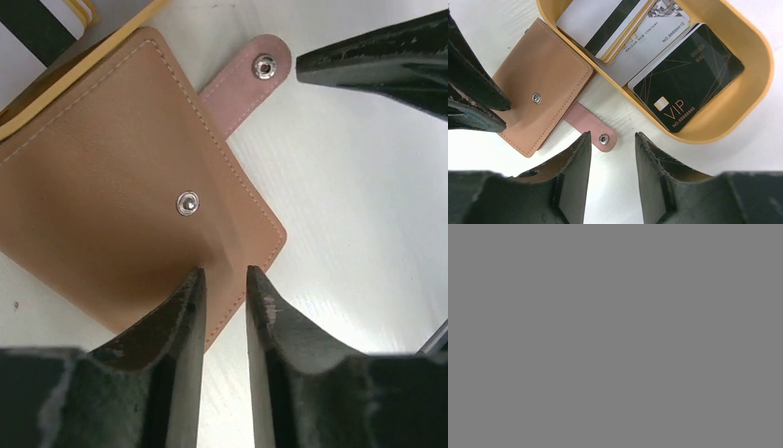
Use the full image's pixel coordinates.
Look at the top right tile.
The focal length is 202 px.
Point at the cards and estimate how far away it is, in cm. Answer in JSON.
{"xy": [686, 77], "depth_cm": 17.6}
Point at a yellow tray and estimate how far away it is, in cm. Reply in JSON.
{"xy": [751, 100], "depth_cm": 14.9}
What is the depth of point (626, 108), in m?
0.192
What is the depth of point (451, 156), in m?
0.202
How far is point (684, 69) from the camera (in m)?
0.176
